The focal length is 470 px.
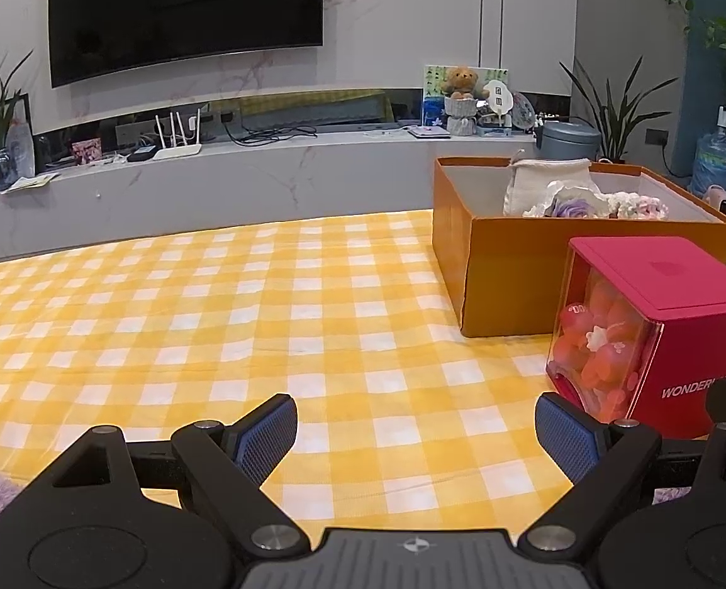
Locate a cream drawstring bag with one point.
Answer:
(546,184)

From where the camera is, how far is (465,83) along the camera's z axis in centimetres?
177.2

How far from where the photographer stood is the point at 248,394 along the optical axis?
1.154ft

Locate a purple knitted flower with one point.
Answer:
(571,210)

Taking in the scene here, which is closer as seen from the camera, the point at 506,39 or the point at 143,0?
the point at 143,0

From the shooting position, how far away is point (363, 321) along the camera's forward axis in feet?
1.44

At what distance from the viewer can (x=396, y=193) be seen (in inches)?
71.79

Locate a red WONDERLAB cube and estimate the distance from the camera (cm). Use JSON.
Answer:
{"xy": [665, 329], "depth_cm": 21.7}

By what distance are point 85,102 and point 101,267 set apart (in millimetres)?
1634

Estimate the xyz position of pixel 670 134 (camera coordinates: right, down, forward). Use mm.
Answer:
(1651, -879, 2042)

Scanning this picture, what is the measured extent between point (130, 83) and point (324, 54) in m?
0.85

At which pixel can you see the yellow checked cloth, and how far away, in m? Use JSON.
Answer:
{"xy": [225, 322], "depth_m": 0.441}

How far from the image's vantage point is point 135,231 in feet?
5.75

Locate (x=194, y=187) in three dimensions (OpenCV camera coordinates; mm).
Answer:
(-657, -407, 1704)

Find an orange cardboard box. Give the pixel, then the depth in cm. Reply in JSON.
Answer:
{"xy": [508, 273], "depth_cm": 37.6}

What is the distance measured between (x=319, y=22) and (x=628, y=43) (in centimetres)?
148.7

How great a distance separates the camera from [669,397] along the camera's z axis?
24.4 centimetres

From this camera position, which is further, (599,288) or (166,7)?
(166,7)

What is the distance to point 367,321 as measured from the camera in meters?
0.44

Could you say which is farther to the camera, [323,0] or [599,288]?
[323,0]

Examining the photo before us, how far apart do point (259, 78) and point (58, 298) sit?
1551 millimetres

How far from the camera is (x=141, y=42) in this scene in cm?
152.7
